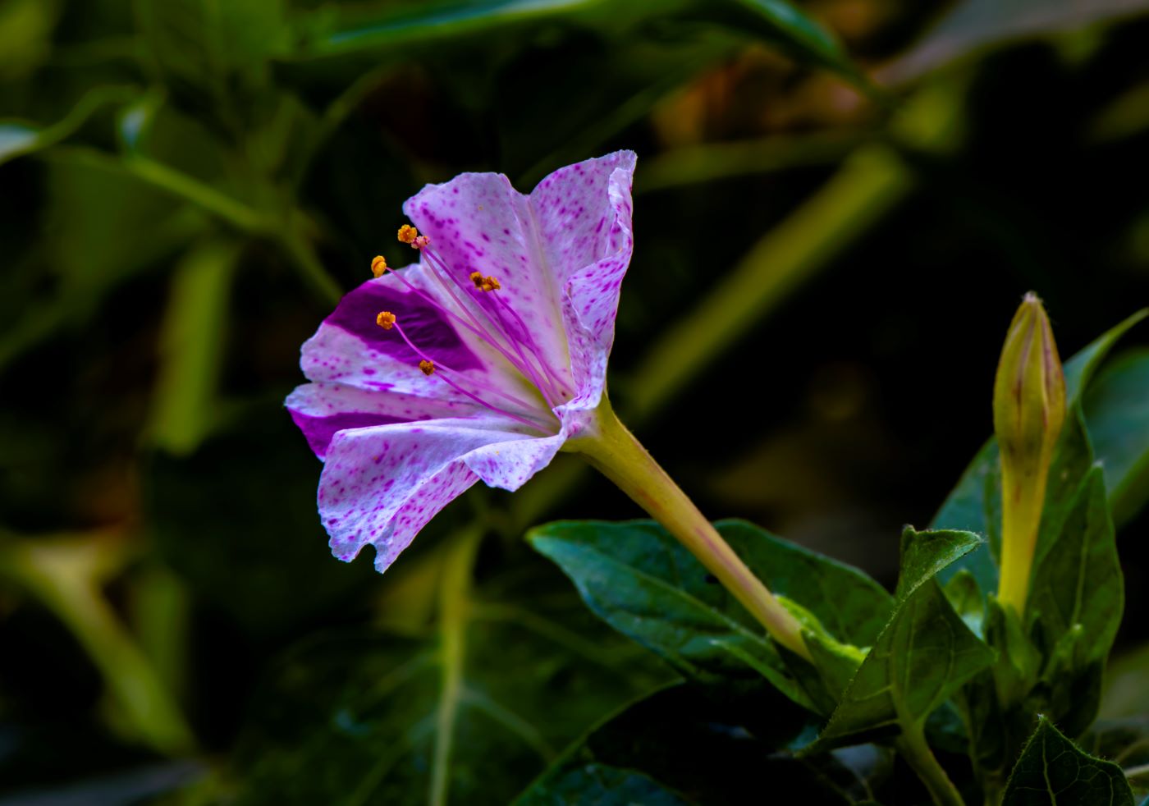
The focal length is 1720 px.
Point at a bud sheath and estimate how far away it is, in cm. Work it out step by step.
Location: (1026, 438)
Edges: (1017, 611), (1036, 295)
Apparent span = sqrt((1036 - 1017)**2 + (611 - 295)**2) = 317 px
Real span ~ 2.3 cm
Distance = focal length * real span / apparent span = 1720 * 2.3 / 317 = 12.5 cm
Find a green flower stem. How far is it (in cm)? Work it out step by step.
Location: (683, 522)
Edges: (595, 430), (809, 657)
Apparent span = sqrt((809 - 595)**2 + (657 - 430)**2) = 312 px
Real span ~ 2.2 cm
Distance = focal length * real span / apparent span = 1720 * 2.2 / 312 = 12.1 cm
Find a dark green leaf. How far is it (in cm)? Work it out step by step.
Location: (704, 607)
Edges: (532, 542), (881, 628)
Apparent span = sqrt((881 - 532)**2 + (628 - 542)**2) = 359 px
Real span ~ 2.6 cm
Distance = focal length * real span / apparent span = 1720 * 2.6 / 359 = 12.5 cm
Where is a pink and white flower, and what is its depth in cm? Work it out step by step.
Location: (465, 352)
Edges: (327, 531), (624, 152)
Apparent span = sqrt((624 - 327)**2 + (531 - 152)**2) = 482 px
Real span ~ 3.6 cm
Distance = focal length * real span / apparent span = 1720 * 3.6 / 482 = 12.8 cm
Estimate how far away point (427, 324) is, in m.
0.135
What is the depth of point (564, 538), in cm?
12.9
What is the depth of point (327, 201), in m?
0.178
